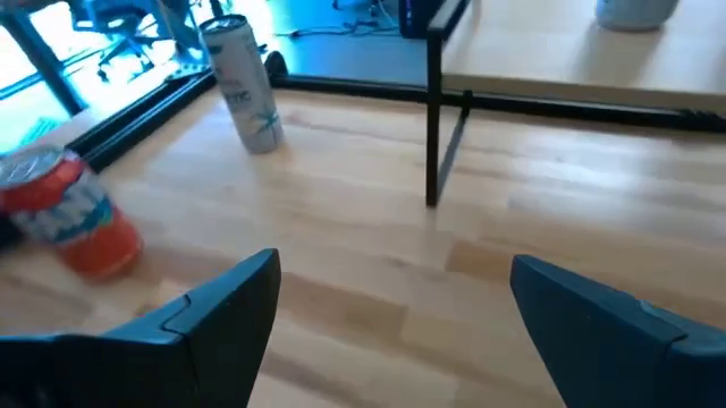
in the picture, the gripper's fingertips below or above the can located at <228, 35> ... below
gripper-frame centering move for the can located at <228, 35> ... left 15.8 cm and up 8.5 cm
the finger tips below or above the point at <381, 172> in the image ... below
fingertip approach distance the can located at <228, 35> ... 32.1 cm
